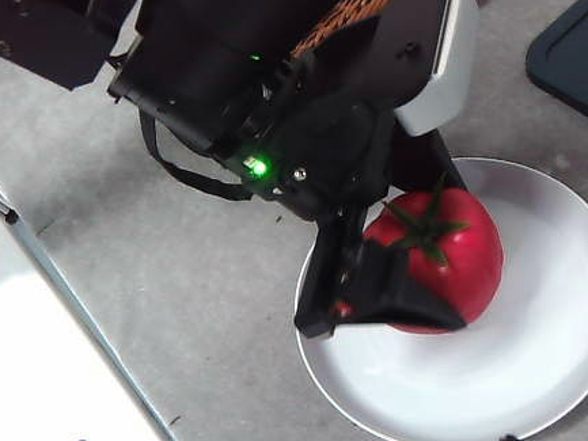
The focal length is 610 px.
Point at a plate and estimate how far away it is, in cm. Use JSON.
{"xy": [509, 373], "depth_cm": 34.3}
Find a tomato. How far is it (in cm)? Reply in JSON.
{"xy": [446, 229], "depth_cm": 30.0}
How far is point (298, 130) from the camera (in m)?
0.250
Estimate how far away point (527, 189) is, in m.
0.373
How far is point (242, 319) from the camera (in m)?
0.420
